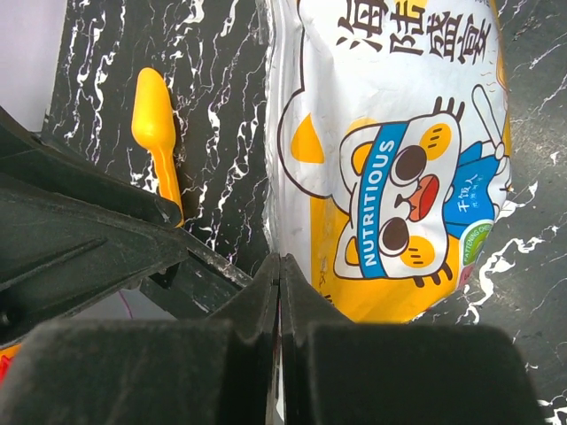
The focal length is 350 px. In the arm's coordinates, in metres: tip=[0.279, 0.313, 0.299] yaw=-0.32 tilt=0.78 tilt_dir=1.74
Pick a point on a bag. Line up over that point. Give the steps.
Bag: pixel (388, 132)
Where the gripper would land: (385, 190)
Error right in the image ≈ 0.031 m
Error up in the image ≈ 0.057 m
Image right, in the arm's axes = (cos(yaw), sin(yaw)) = (cos(-0.32), sin(-0.32)) = (0.949, -0.315)
Image up, in the arm's axes = (-sin(yaw), cos(yaw)) = (0.315, 0.949)
Move = error right · image right + error up · image up = 0.031 · (0.949, -0.315) + 0.057 · (0.315, 0.949) = (0.047, 0.044) m
Target = tip + move = (0.279, 0.313) + (0.047, 0.044) = (0.326, 0.357) m
Length of the move = √(0.047² + 0.044²) = 0.064 m
Lined up before the move (within 0.02 m)? 0.064 ≥ 0.02, so no
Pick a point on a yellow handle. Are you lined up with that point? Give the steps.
Yellow handle: pixel (152, 117)
Where the gripper would land: (385, 190)
Error right in the image ≈ -0.311 m
Error up in the image ≈ 0.088 m
Image right, in the arm's axes = (cos(yaw), sin(yaw)) = (cos(-0.32), sin(-0.32)) = (0.949, -0.315)
Image up, in the arm's axes = (-sin(yaw), cos(yaw)) = (0.315, 0.949)
Move = error right · image right + error up · image up = -0.311 · (0.949, -0.315) + 0.088 · (0.315, 0.949) = (-0.267, 0.181) m
Target = tip + move = (0.279, 0.313) + (-0.267, 0.181) = (0.012, 0.494) m
Length of the move = √((-0.267)² + 0.181²) = 0.323 m
Lined up (within 0.02 m)? 0.323 ≥ 0.02, so no
